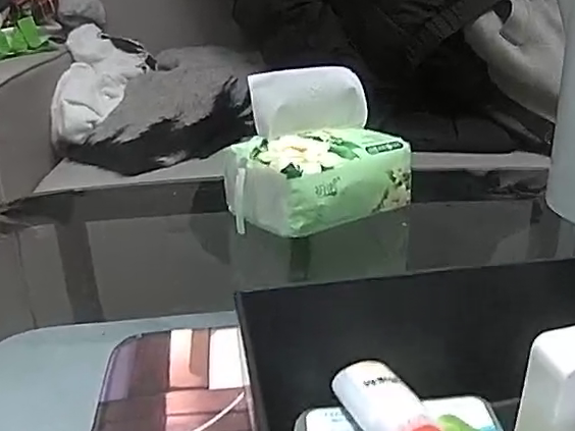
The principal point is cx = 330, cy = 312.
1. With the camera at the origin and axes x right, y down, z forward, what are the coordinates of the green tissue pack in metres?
(-0.007, -0.087, 0.429)
